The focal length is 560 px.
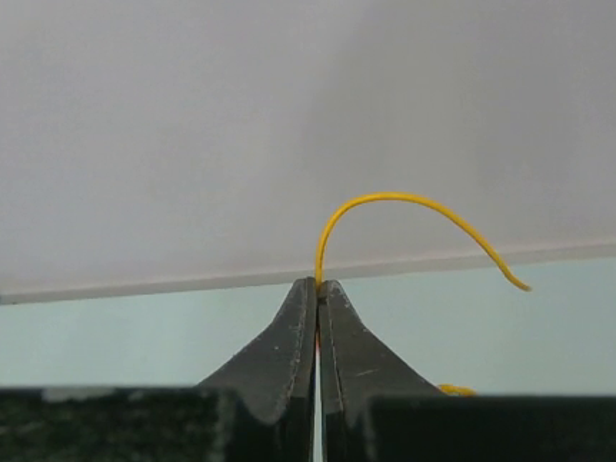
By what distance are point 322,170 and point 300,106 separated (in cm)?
9.4

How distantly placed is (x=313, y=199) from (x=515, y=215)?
252 millimetres

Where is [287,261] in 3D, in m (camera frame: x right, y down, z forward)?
(-0.028, 0.043, 0.808)

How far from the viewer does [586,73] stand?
540 mm

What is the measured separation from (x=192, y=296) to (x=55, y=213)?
228 mm

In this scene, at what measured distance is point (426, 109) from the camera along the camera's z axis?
0.595 metres

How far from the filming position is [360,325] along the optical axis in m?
0.109

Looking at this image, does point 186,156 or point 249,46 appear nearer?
point 249,46

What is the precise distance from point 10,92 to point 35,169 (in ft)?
0.391

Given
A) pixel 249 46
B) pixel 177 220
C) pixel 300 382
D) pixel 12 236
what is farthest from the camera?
pixel 12 236

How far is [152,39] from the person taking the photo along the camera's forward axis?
57.8 centimetres

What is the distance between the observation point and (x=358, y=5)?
0.523m

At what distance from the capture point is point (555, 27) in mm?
511

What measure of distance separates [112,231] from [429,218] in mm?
449

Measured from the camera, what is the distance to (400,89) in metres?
0.582

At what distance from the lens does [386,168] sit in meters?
0.661

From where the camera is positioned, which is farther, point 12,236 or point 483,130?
point 12,236

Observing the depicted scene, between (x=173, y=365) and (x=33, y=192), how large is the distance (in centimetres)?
30.7

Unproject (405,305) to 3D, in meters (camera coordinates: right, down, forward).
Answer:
(0.126, 0.096, 0.721)

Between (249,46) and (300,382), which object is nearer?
(300,382)

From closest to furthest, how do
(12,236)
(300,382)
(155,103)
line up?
(300,382), (155,103), (12,236)

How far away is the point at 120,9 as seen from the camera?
559 millimetres

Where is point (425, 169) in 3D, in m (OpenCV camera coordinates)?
(0.138, -0.072, 0.655)
